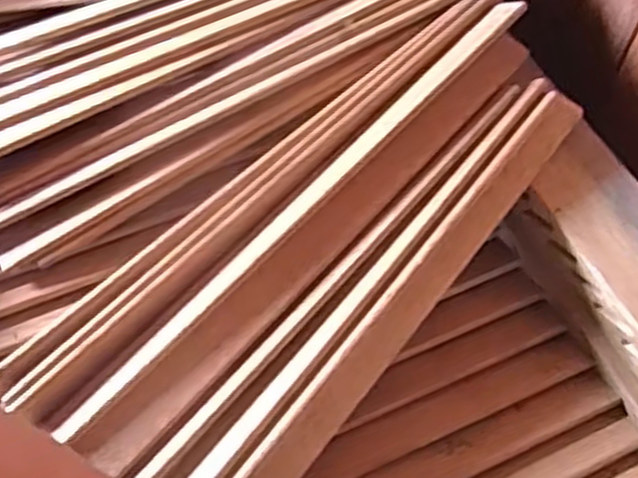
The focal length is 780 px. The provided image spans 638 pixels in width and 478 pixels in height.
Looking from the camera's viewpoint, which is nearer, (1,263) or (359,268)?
(359,268)

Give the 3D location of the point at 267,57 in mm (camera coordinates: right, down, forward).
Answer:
(-34, -120, 515)

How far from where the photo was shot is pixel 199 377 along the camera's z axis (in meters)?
0.412

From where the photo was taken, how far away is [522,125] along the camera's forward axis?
1.515 ft

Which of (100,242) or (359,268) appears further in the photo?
(100,242)

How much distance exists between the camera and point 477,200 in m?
0.451

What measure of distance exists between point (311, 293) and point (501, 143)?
14.2 cm

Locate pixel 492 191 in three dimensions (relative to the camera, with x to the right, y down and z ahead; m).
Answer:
(0.101, -0.028, 0.457)

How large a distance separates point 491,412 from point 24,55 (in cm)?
39.9

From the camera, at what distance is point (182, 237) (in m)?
0.437

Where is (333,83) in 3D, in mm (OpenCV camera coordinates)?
(9, -101, 504)

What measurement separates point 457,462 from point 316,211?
160 millimetres

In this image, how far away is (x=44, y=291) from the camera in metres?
0.482

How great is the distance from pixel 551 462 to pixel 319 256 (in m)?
0.172

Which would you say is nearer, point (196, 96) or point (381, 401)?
point (381, 401)

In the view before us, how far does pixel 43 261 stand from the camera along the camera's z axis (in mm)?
478

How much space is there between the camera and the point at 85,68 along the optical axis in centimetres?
52.3

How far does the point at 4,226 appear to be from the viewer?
490 millimetres

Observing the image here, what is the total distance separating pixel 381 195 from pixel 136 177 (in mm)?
158

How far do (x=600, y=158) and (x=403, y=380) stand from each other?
18.7 centimetres

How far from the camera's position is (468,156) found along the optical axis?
0.461 m
